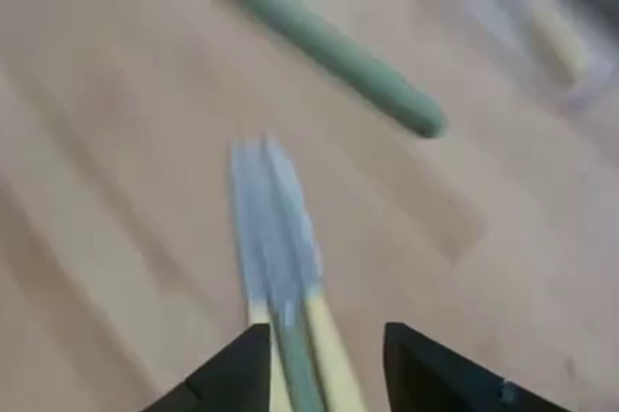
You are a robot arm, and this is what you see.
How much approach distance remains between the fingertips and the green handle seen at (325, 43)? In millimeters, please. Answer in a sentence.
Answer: The green handle seen at (325, 43) is 309 mm ahead.
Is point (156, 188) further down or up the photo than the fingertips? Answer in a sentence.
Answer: In the photo, point (156, 188) appears further up.
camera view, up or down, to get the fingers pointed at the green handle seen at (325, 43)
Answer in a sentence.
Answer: It's up.
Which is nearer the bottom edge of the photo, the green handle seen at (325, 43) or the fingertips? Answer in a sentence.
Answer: The fingertips are nearer the bottom of the photo than the green handle seen at (325, 43).
